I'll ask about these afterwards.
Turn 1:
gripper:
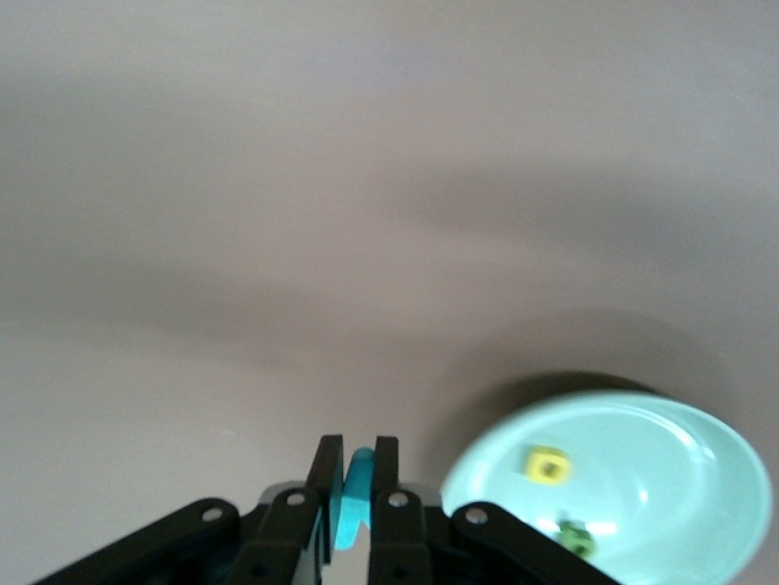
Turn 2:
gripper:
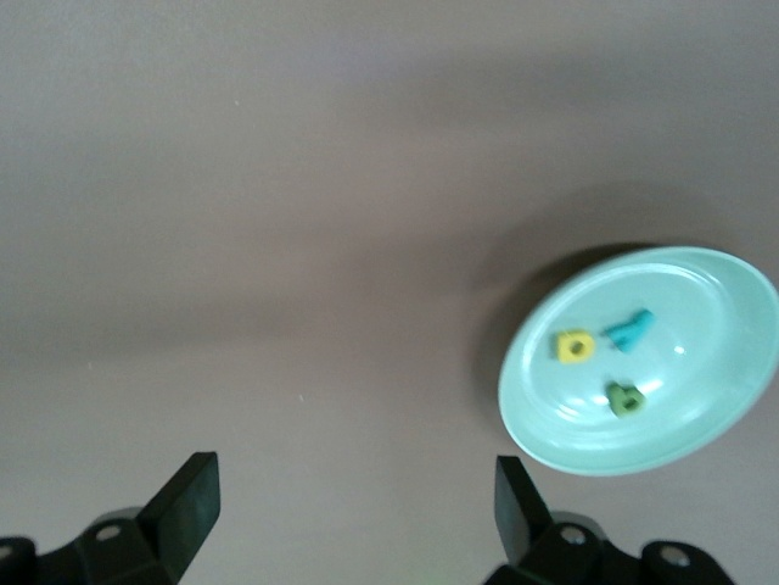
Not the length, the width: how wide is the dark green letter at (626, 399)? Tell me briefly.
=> The dark green letter at (626, 399) is approximately 0.9 in in width.
